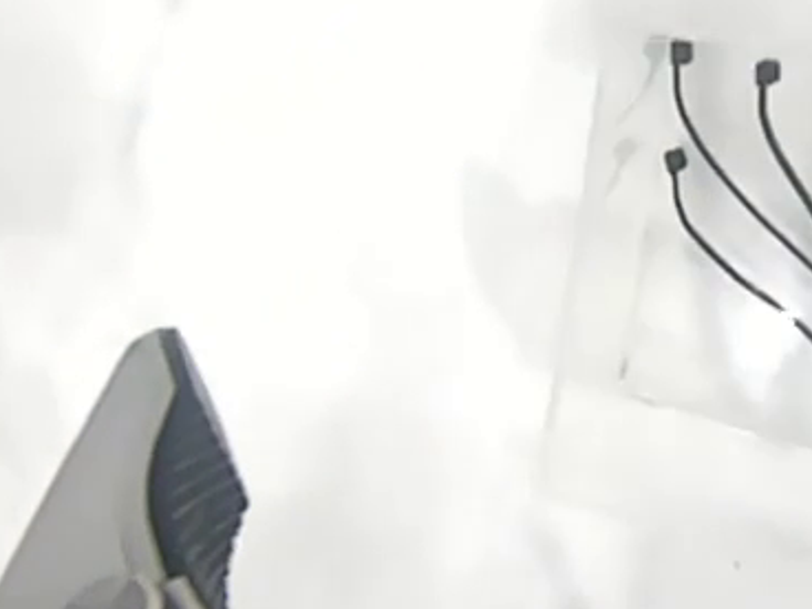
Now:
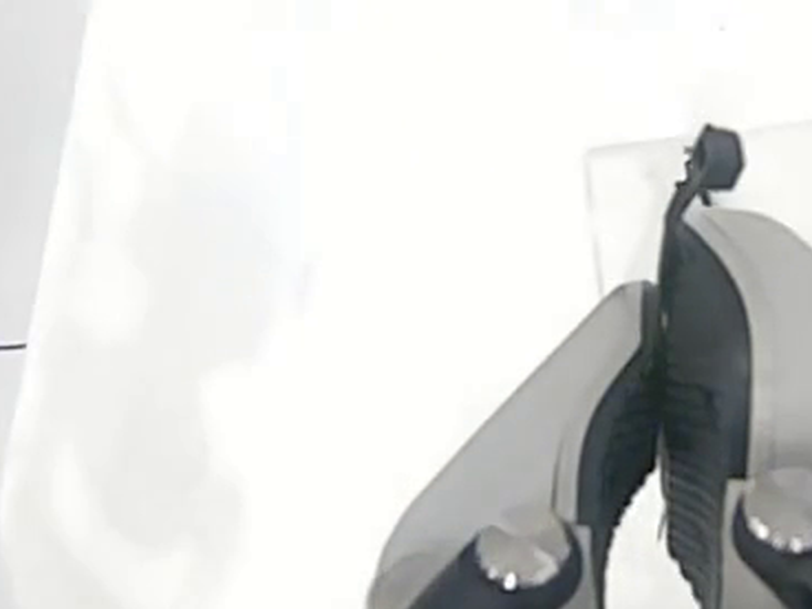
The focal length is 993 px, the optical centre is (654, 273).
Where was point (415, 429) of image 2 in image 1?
[298, 321]
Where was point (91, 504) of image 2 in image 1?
out of view
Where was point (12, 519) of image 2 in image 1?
out of view
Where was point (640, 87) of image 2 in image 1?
out of view
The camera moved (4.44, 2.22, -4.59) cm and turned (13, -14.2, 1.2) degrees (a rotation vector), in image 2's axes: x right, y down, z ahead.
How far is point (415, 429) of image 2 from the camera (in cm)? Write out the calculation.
In image 1: (298, 321)
Lens distortion: small
Corrected for the turn = (298, 321) rotated by (-13, 14.2, -1.2) degrees = (554, 550)
Parallax in x = 554 - 415 = 139 px
Pixels from centre = 554 - 654 = -100 px
Depth = (focal length · move right - pixels from centre · move ahead) / parallax = (993 · 4.44 - (-100) · (-4.59)) / 139 = (4408.92 - 459) / 139 = 3949.92 / 139 = 28.4 cm
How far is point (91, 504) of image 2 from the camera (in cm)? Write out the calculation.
In image 1: out of view, so can't triangulate
Depth ≈ 36.9 cm
